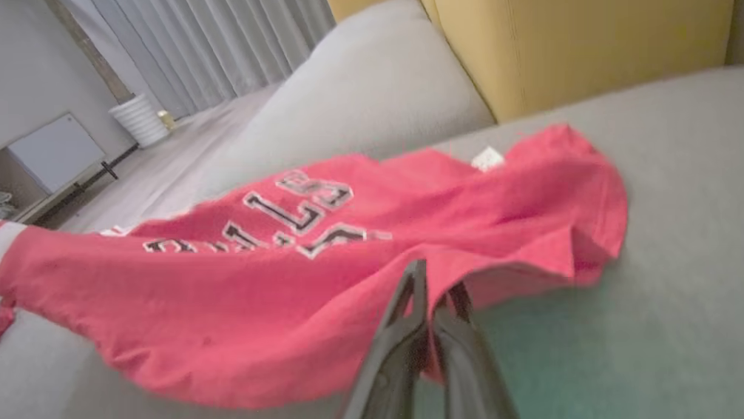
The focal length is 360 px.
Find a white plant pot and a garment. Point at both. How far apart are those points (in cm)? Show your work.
White plant pot: at (134, 114), depth ~ 286.4 cm
Garment: at (227, 301), depth ~ 19.6 cm
Difference in the image plane ~ 247.9 cm
Depth difference = 286.4 - 19.6 = 266.8 cm
Total distance = sqrt(difference in the image plane**2 + depth difference**2) = sqrt(247.9**2 + 266.8**2) = 364.2 cm
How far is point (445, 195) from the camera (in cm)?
23.7
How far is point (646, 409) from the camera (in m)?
0.147
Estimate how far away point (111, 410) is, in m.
0.230
